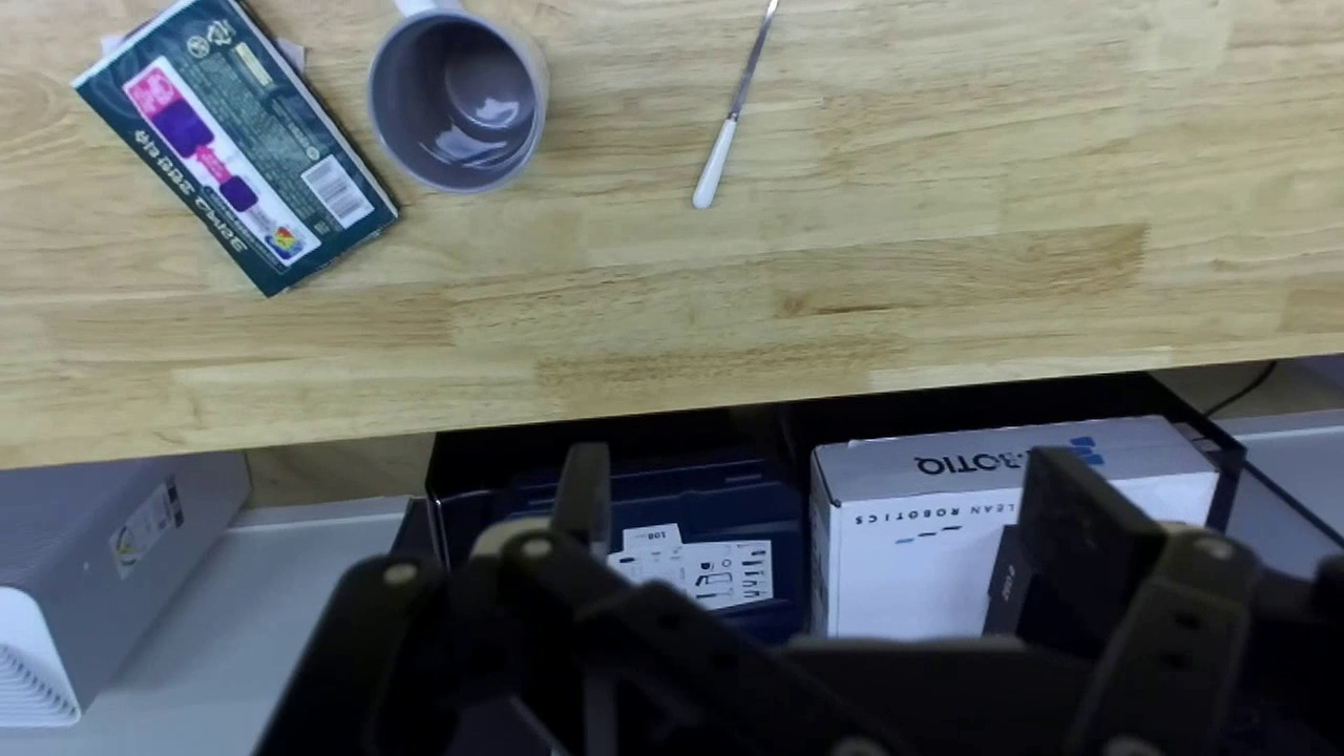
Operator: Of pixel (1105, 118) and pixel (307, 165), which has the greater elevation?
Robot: pixel (307, 165)
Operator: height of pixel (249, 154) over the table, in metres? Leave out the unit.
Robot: 0.032
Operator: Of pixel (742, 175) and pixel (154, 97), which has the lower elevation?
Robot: pixel (742, 175)
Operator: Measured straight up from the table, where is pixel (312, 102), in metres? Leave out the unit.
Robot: 0.021
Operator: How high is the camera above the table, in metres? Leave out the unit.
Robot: 0.523
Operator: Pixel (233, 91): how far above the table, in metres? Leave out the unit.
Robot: 0.029
